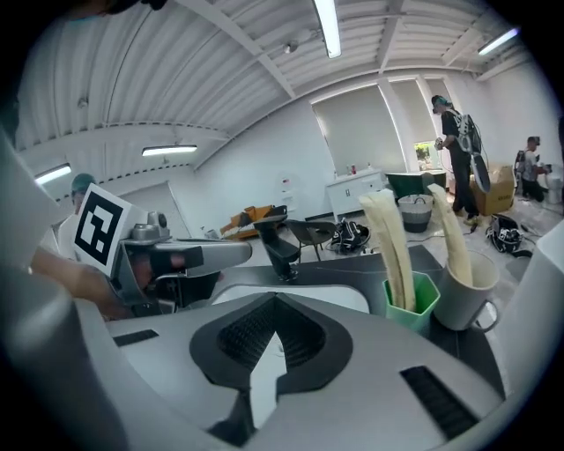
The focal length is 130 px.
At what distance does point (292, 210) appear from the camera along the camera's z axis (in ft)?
9.62

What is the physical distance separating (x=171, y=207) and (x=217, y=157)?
1994mm

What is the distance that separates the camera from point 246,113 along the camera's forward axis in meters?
2.37

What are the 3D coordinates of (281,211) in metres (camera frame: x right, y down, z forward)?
(0.035, -0.290, 2.621)

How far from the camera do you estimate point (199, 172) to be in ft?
12.57

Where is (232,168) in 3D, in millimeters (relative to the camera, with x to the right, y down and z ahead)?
(-1297, -1579, 3360)

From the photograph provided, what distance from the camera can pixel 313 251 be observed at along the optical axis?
1863 mm

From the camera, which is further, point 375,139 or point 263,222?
point 375,139

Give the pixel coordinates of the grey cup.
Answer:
(463, 290)

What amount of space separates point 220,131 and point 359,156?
3.20m

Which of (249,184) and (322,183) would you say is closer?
(322,183)

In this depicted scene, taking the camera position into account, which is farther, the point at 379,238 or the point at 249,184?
the point at 249,184

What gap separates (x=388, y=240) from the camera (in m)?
0.12

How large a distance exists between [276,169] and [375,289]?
3119mm

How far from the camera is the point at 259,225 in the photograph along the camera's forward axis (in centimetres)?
34.3

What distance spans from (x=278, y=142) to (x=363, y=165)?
191.4 centimetres

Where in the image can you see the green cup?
(409, 321)

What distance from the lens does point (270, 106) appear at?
2263mm

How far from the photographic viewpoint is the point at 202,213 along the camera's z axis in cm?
402.4
